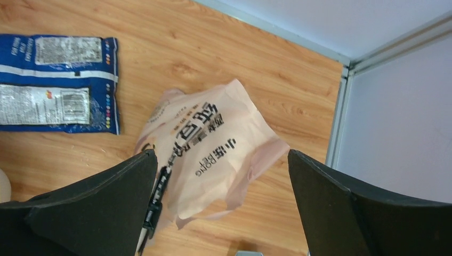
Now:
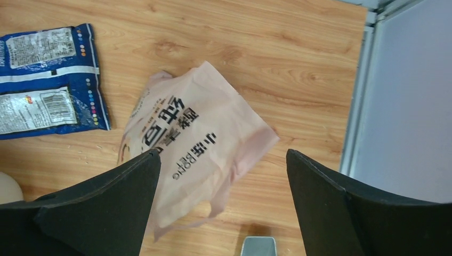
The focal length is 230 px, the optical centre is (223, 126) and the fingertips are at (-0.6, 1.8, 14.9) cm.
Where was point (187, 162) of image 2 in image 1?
[209, 163]
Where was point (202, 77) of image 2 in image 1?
[232, 90]
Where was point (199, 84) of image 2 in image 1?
[229, 95]
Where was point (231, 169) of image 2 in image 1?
[247, 170]
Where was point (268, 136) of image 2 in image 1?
[279, 145]
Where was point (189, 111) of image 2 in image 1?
[219, 117]
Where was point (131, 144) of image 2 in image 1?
[158, 141]
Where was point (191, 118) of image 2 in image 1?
[217, 124]
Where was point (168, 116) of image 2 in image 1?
[204, 117]
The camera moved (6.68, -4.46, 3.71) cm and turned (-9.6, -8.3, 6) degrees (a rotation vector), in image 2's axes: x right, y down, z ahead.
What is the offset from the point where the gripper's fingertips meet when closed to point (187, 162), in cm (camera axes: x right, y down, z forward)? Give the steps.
Match in image 1: (209, 163)
Lens distortion: small
Corrected for the turn = (209, 163) rotated by (9.6, 8.3, -6) degrees = (244, 124)
Parallax in x = 244 - 187 = 57 px
Pixels from centre = 244 - 223 = 21 px
Depth = (focal length · move right - pixels from centre · move ahead) / parallax = (230 · 6.68 - 21 · 3.71) / 57 = (1536.4 - 77.91) / 57 = 1458.49 / 57 = 25.6 cm
Right of the camera = (x - centre x) · depth / focal length = (187 - 223) · 25.6 / 230 = -4.0 cm
Down from the camera = (y - centre y) · depth / focal length = (162 - 126) · 25.6 / 230 = 4.0 cm
Offset = (right, down, depth) - fingertips = (-4.0, 4.0, 25.6) - (-0.6, 1.8, 14.9) = (-3.4, 2.2, 10.7) cm
Between the fingers? no
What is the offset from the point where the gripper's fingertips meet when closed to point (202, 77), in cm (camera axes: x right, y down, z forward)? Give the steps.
Match in image 1: (232, 90)
Lens distortion: small
Corrected for the turn = (232, 90) rotated by (9.6, 8.3, -6) degrees = (261, 46)
Parallax in x = 261 - 202 = 59 px
Pixels from centre = 261 - 223 = 38 px
Depth = (focal length · move right - pixels from centre · move ahead) / parallax = (230 · 6.68 - 38 · 3.71) / 59 = (1536.4 - 140.98) / 59 = 1395.42 / 59 = 23.7 cm
Right of the camera = (x - centre x) · depth / focal length = (202 - 223) · 23.7 / 230 = -2.2 cm
Down from the camera = (y - centre y) · depth / focal length = (77 - 126) · 23.7 / 230 = -5.0 cm
Offset = (right, down, depth) - fingertips = (-2.2, -5.0, 23.7) - (-0.6, 1.8, 14.9) = (-1.6, -6.8, 8.8) cm
Between the fingers? no
